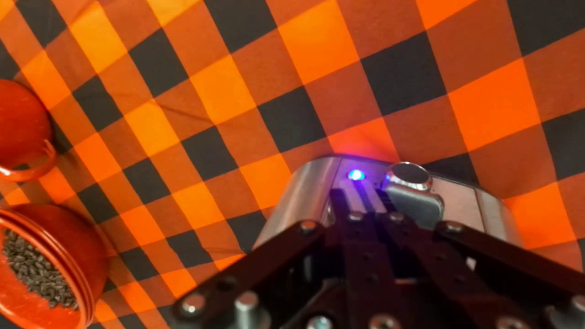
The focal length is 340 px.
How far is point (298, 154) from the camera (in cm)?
25.4
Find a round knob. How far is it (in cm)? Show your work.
Position in the image: (407, 174)
Edge pixels: (388, 171), (431, 179)
Size in the image = √((431 − 388)² + (179 − 171)²) = 44 px
True size ≈ 2.3 cm
Depth = focal length × true size ÷ size in the image = 340 × 2.3 ÷ 44 = 17.8 cm
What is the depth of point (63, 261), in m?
0.313
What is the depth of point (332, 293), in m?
0.093
